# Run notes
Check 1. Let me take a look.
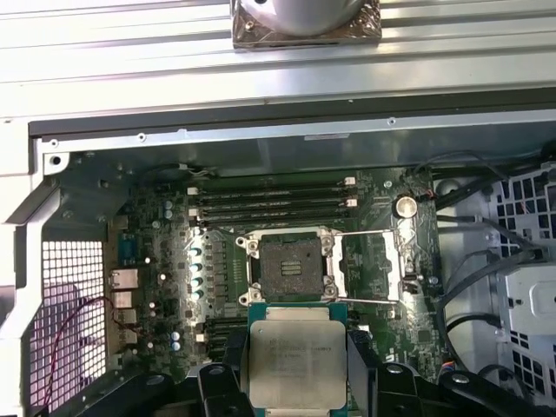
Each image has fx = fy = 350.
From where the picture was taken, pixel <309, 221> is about 33.2cm away.
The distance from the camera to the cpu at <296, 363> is 15.5cm.
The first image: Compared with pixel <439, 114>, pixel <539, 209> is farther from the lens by 9.2cm.
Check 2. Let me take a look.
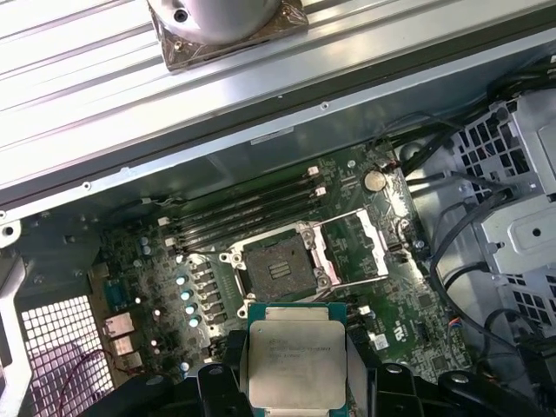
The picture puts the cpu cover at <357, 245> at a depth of 33.0cm.
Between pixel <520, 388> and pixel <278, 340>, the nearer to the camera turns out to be pixel <278, 340>.
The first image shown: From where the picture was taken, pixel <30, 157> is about 19.2cm away.
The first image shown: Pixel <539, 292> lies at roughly 24.4cm from the camera.
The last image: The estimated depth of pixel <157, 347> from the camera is 32.2cm.
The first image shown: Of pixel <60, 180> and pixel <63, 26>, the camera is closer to pixel <60, 180>.
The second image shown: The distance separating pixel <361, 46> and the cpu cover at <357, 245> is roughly 20.8cm.
